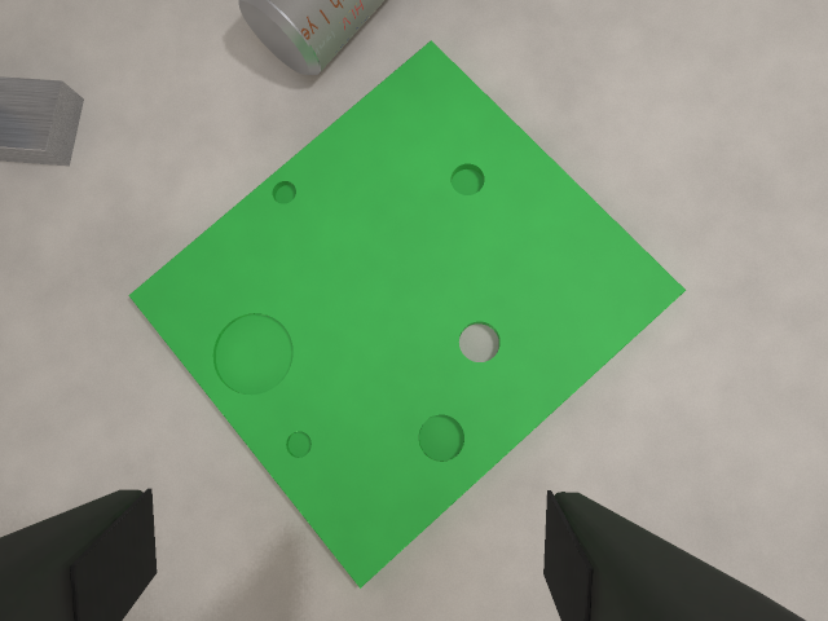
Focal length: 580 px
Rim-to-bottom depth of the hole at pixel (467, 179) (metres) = 0.007 meters
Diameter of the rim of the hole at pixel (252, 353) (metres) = 0.041 meters
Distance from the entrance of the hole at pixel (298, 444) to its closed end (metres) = 0.004 meters
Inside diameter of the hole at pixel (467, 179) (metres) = 0.017 meters
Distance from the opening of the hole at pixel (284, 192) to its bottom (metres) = 0.006 meters
